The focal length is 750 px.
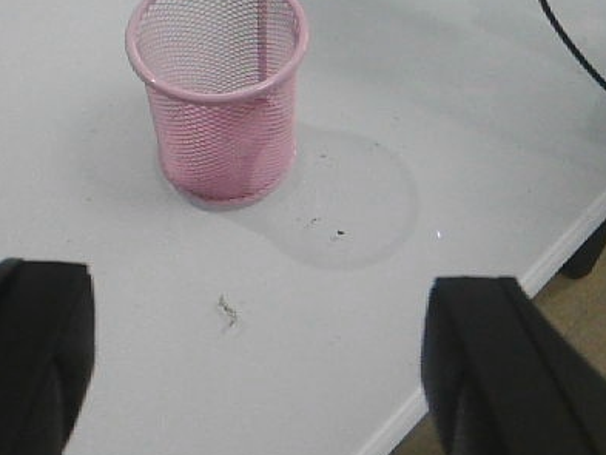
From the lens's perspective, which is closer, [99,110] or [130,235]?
[130,235]

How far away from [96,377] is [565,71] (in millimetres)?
335

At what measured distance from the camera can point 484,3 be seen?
51.3 cm

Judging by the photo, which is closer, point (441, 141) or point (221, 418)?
point (221, 418)

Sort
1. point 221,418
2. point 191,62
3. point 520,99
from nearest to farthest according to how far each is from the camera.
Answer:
1. point 221,418
2. point 191,62
3. point 520,99

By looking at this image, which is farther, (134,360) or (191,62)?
(191,62)

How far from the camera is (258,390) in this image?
377 mm

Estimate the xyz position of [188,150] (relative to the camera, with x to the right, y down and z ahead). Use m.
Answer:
(-0.059, -0.040, 0.387)

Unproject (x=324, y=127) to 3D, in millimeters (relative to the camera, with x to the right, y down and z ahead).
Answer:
(13, -61, 456)

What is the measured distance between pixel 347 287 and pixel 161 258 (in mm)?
101

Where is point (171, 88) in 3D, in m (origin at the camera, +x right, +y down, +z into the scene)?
(-0.060, -0.063, 0.339)

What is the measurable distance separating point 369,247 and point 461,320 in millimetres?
314

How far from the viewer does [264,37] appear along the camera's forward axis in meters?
0.403

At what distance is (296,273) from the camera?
0.408m

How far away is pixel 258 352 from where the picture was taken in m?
0.386

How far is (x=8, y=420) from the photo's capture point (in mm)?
82

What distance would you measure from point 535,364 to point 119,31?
0.451m

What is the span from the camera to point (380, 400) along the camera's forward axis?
0.377m

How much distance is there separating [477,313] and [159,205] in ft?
1.111

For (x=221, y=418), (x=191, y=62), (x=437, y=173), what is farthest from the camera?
(x=437, y=173)

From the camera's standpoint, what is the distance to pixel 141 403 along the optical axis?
372 mm

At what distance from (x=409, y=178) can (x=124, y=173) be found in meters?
0.166

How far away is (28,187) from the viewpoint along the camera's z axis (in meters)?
0.431
